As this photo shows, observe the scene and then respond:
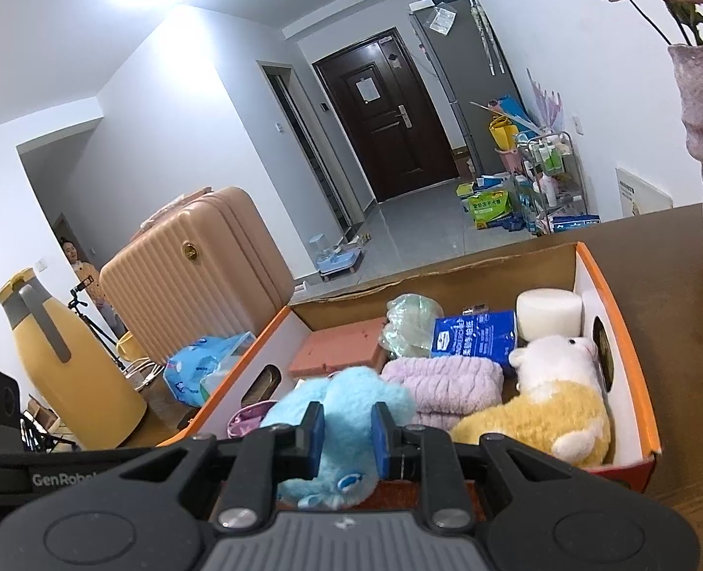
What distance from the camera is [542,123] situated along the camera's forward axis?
191.1cm

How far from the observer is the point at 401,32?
3.61 m

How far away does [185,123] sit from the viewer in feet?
8.35

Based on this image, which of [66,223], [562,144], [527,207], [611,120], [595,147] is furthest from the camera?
[66,223]

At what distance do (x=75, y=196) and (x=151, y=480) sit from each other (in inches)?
178.84

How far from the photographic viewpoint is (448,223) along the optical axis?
300.6 cm

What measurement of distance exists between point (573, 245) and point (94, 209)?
14.010 feet

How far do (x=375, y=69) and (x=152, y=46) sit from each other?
2.64 meters

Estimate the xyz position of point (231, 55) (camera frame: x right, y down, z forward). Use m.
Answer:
(-1.004, -2.019, 2.565)

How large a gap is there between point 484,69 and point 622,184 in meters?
1.75

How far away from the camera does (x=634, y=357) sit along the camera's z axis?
14.7cm

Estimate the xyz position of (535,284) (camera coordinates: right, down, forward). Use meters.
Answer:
(0.171, -0.005, 0.308)

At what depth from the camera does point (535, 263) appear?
30.2 centimetres

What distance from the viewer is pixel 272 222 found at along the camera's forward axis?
2.83 metres

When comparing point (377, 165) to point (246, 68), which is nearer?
point (246, 68)

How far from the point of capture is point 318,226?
3.23 metres

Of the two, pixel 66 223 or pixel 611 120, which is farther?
pixel 66 223

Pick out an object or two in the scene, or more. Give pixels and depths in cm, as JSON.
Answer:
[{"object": "lilac towel", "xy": [443, 380], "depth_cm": 24.7}, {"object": "box", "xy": [633, 360], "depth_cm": 14.6}, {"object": "yellow jug", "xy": [68, 360], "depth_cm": 39.0}, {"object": "pink suitcase", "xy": [199, 267], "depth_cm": 47.4}, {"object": "white foam roll", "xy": [548, 311], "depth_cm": 26.9}, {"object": "blue tissue pack", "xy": [472, 333], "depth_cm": 29.2}]
